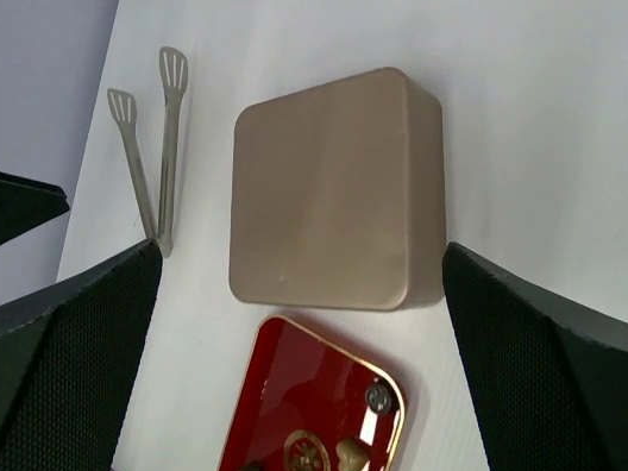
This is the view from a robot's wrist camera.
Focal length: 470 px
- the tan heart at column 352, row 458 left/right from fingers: right 0.039 m
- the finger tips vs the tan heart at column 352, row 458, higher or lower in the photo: higher
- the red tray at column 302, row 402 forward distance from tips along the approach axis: 0.051 m
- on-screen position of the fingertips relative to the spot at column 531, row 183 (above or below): below
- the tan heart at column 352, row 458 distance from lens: 0.384 m
